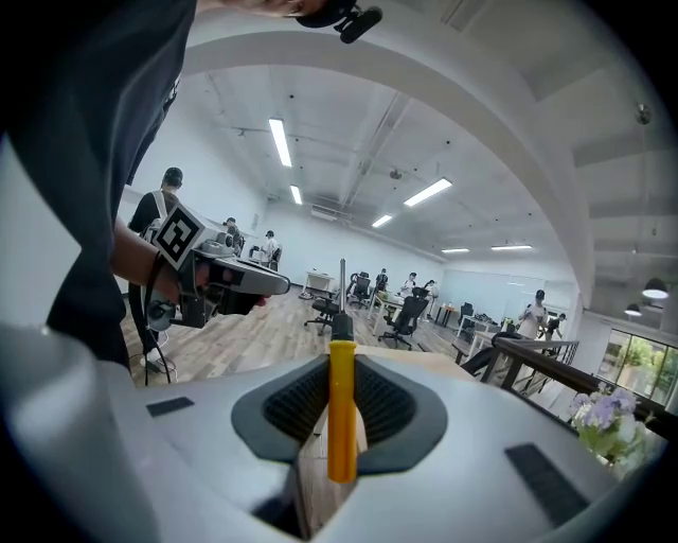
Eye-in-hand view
Input: Tell me the distance between point [323, 265] and point [255, 235]. Measure in meters. Roughly is fine.
Output: Around 2.7 meters.
Input: Checking: how far is point [301, 345] from my camera right now, in meters? Roughly is fine.
Output: It's roughly 2.1 meters from the lens.
Input: distance point [307, 141] and point [372, 150]
Measure in meters. Roughly is fine.
Output: approx 1.3 meters
Input: How far from the camera would you say point [372, 150] is, in meters? Roughly is fine.
Output: About 2.5 meters from the camera.
Input: What distance is point [255, 235] from the camera at, in meters? Roughly is fine.
Output: Around 5.2 meters.
Input: Compute the depth of point [296, 285] in camera coordinates. Measure in meters. Roughly is fine.
Output: That's 5.6 meters.
Input: What's the depth of point [323, 265] in this frame, in meters? Roughly is fine.
Output: Somewhere near 5.7 meters.
Input: How much is the distance from point [458, 246] to point [301, 345], in meters? Roughly is fine.
Output: Approximately 6.8 meters.
